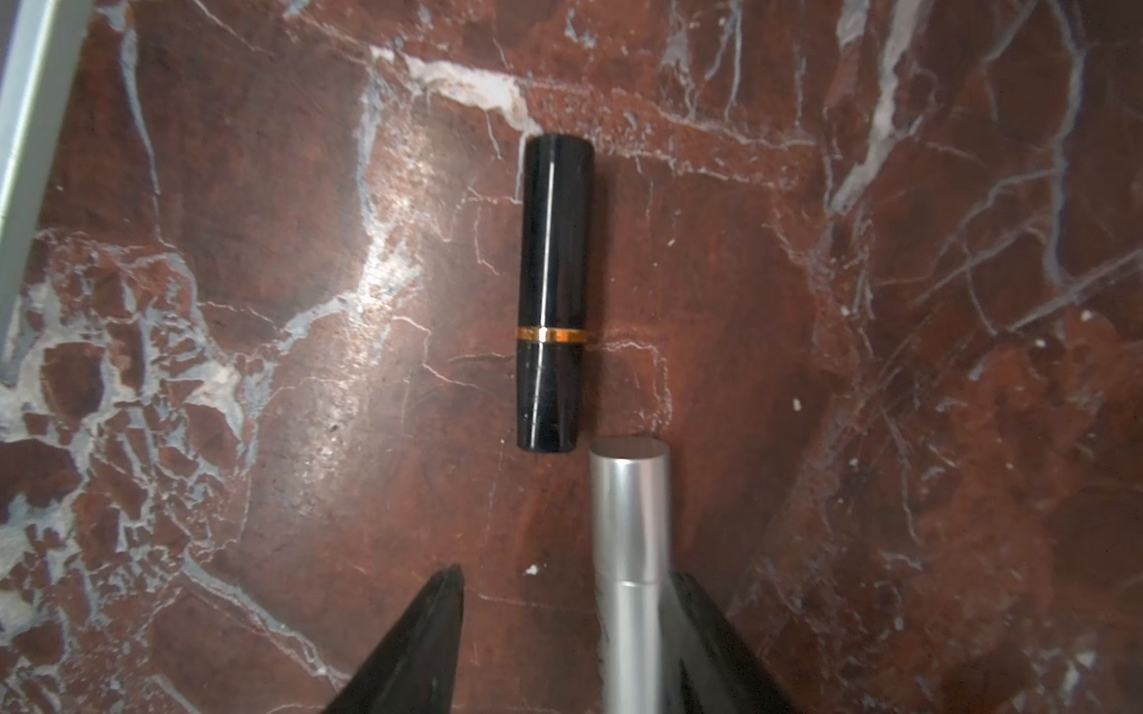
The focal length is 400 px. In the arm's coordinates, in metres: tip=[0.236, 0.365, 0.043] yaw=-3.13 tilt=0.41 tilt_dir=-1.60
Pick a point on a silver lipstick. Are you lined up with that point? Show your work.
Silver lipstick: pixel (631, 555)
Where the gripper would land: (558, 521)
Gap right in the image ≈ 0.019 m
Gap up in the image ≈ 0.000 m
Image right, in the arm's axes = (cos(yaw), sin(yaw)) = (cos(-3.13), sin(-3.13)) = (-1.000, -0.012)
Image up, in the arm's axes = (-sin(yaw), cos(yaw)) = (0.012, -1.000)
Move = gap right × image right + gap up × image up = 0.019 × (-1.000, -0.012) + 0.000 × (0.012, -1.000) = (-0.019, 0.000) m
New position = tip + move = (0.236, 0.365) + (-0.019, 0.000) = (0.217, 0.365) m
Distance to move = √((-0.019)² + 0.000²) = 0.019 m
Lined up (within 0.02 m)? 0.019 < 0.02, so yes
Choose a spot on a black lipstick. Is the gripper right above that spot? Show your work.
Black lipstick: pixel (553, 290)
Where the gripper would land: (558, 521)
Gap right in the image ≈ -0.002 m
Gap up in the image ≈ 0.067 m
Image right, in the arm's axes = (cos(yaw), sin(yaw)) = (cos(-3.13), sin(-3.13)) = (-1.000, -0.012)
Image up, in the arm's axes = (-sin(yaw), cos(yaw)) = (0.012, -1.000)
Move = gap right × image right + gap up × image up = -0.002 × (-1.000, -0.012) + 0.067 × (0.012, -1.000) = (0.003, -0.067) m
New position = tip + move = (0.236, 0.365) + (0.003, -0.067) = (0.239, 0.298) m
Distance to move = √(0.003² + (-0.067)²) = 0.067 m
Lined up (within 0.02 m)? 0.067 ≥ 0.02, so no
